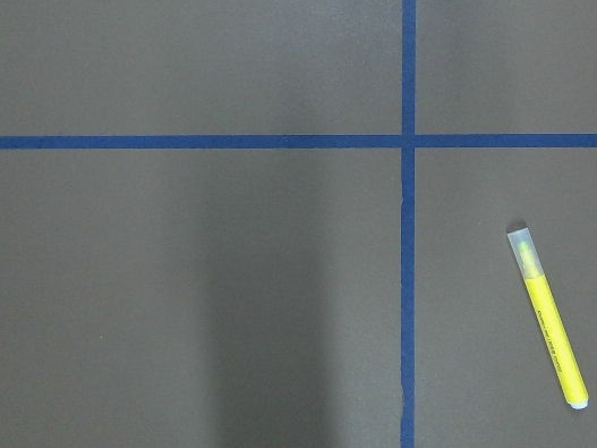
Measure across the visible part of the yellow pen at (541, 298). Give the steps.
True span ≈ 13.5 cm
Edges: (517, 228), (580, 408)
Span in the image = √((580 - 517)² + (408 - 228)²) = 191 px
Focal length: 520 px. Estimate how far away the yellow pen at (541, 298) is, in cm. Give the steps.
Distance from the camera = focal length · true span / span in the image = 520 · 13.5 / 191 = 36.8 cm
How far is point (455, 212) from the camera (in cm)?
39.1
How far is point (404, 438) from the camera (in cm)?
38.8
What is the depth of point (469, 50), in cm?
39.4
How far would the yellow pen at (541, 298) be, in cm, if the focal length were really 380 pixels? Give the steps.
Distance from the camera = focal length · true span / span in the image = 380 · 13.5 / 191 = 26.9 cm
